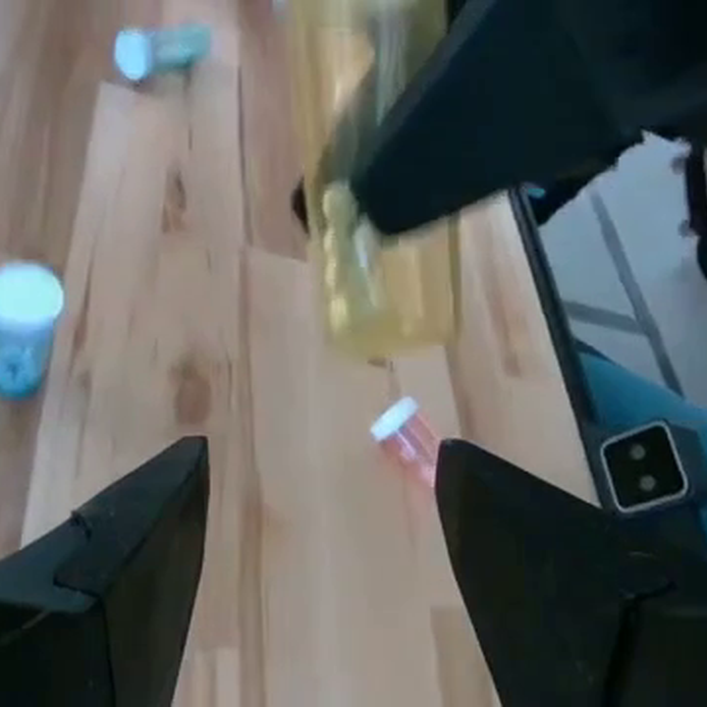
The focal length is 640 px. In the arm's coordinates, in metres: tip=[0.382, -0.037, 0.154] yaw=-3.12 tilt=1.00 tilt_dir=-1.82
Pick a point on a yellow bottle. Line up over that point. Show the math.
Yellow bottle: at (362, 40)
Where the gripper would land: (137, 641)
Offset right in the picture ≈ -0.014 m (measured parallel to the ground, though from here the point appears right of the landing spot)
Offset up in the picture ≈ 0.053 m
Picture right, in the arm's axes = (cos(yaw), sin(yaw)) = (cos(-3.12), sin(-3.12)) = (-1.000, -0.022)
Picture up, in the arm's axes = (-sin(yaw), cos(yaw)) = (0.022, -1.000)
Move = offset right × picture right + offset up × picture up = -0.014 × (-1.000, -0.022) + 0.053 × (0.022, -1.000) = (0.015, -0.053) m
New position = tip + move = (0.382, -0.037) + (0.015, -0.053) = (0.397, -0.090) m
Distance to move = √(0.015² + (-0.053)²) = 0.055 m
Lined up already (within 0.02 m)? 0.055 ≥ 0.02, so no
